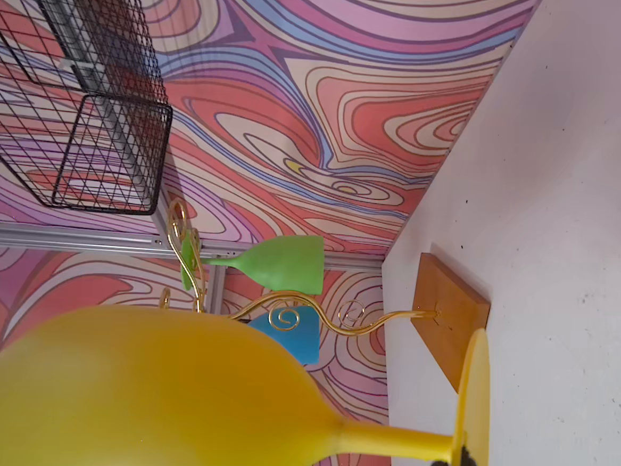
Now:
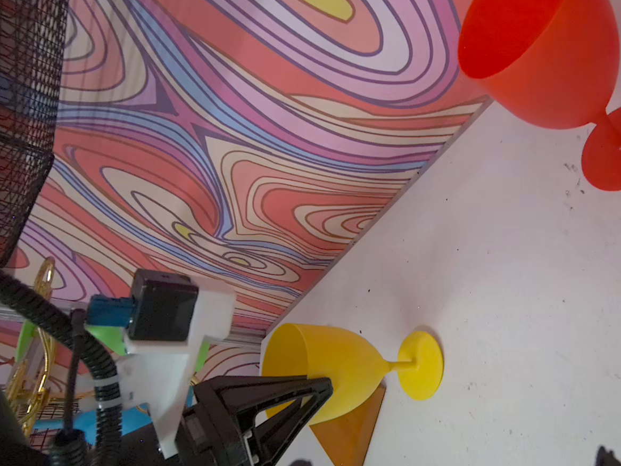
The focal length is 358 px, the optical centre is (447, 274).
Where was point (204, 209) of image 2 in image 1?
[304, 140]
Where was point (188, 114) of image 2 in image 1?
[263, 36]
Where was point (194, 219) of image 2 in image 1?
[299, 153]
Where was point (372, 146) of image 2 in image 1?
[452, 23]
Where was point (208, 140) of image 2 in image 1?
[288, 62]
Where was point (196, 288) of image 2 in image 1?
moved
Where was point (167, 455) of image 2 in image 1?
moved
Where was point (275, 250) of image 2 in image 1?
[376, 173]
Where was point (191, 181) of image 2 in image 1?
[286, 112]
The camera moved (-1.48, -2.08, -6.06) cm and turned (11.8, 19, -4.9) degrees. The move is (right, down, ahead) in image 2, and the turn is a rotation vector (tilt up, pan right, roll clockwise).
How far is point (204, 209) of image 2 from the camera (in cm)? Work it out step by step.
Same point in image 1: (304, 140)
Lens distortion: small, but non-square pixels can throw off triangulation
Depth by eye: about 57.6 cm
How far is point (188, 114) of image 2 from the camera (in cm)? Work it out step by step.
Same point in image 1: (263, 36)
Lens distortion: small, but non-square pixels can throw off triangulation
Depth by eye: about 45.3 cm
